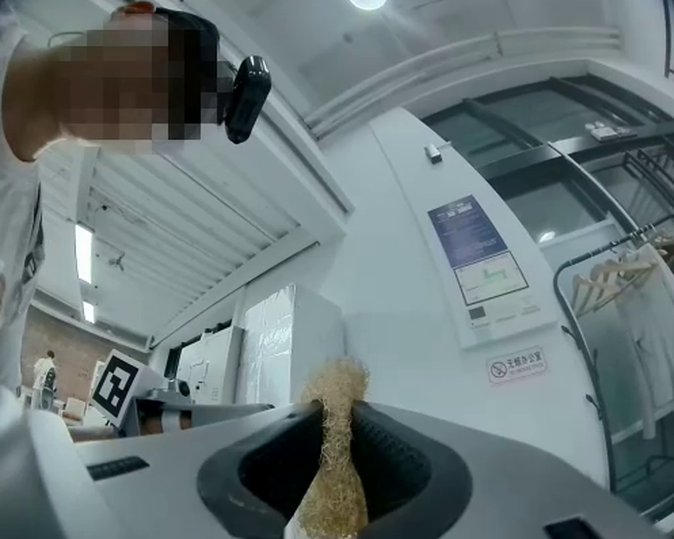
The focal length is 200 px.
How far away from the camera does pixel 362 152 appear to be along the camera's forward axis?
2.238 meters

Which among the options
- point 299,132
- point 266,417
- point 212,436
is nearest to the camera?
point 212,436

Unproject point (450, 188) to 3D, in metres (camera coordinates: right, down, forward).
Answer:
(0.742, -0.554, 1.237)

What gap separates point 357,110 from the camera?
2762 millimetres

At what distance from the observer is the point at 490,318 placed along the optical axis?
0.729 meters

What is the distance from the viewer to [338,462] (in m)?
0.081

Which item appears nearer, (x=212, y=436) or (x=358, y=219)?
(x=212, y=436)

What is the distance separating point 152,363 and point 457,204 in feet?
20.065

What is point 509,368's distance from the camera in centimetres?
61.4

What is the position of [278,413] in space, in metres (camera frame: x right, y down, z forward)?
(-0.029, 0.070, 0.083)

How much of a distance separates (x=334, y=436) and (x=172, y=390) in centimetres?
20.1

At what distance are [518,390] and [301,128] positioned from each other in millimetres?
1973

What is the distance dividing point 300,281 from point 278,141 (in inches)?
39.85

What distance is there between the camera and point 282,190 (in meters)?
1.325

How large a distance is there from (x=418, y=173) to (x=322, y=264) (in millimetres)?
1036

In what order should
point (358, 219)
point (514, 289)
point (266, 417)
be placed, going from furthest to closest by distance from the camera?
point (358, 219)
point (514, 289)
point (266, 417)

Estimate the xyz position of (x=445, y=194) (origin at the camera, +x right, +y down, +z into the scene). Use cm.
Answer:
(69.7, -50.0, 123.3)

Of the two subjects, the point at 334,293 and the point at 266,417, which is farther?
the point at 334,293

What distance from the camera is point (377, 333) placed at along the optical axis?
102.6 cm

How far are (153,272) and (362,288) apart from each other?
257.5cm

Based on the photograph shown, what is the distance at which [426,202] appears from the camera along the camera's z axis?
1.285 meters

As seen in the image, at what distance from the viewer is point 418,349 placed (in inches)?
34.19

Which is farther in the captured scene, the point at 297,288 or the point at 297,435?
the point at 297,288
